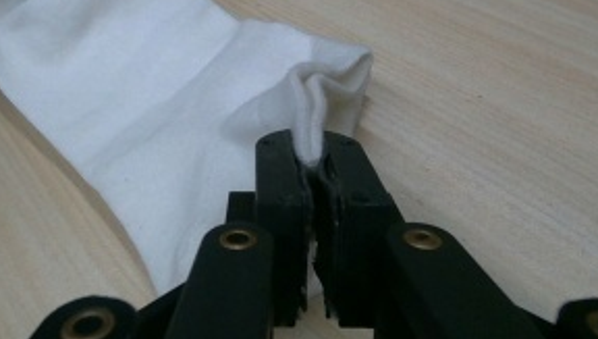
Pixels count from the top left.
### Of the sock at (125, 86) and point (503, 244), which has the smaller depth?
Point (503, 244) sits closer.

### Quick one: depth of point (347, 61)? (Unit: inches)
It's about 4.5 inches away.

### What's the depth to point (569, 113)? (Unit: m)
Around 0.141 metres.

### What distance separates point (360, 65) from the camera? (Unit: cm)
11.6 centimetres or so.

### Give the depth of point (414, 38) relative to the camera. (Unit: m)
Roughly 0.161 metres.

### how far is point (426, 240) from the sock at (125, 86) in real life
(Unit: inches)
Approximately 4.9 inches.

